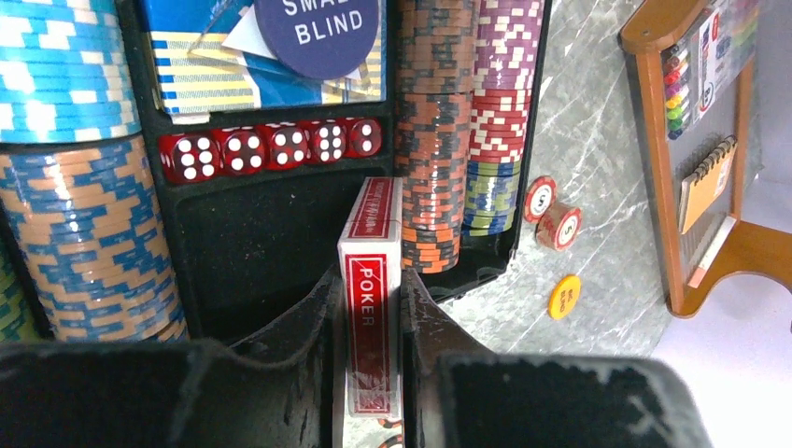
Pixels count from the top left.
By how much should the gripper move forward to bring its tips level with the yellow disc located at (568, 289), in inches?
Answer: About 5.1 inches.
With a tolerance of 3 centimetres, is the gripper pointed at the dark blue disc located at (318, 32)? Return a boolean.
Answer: False
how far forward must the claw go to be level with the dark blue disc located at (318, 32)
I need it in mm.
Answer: About 65 millimetres.
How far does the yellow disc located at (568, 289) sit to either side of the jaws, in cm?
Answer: 18.1 centimetres right.
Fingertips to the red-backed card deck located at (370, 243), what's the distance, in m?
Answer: About 0.035 metres.
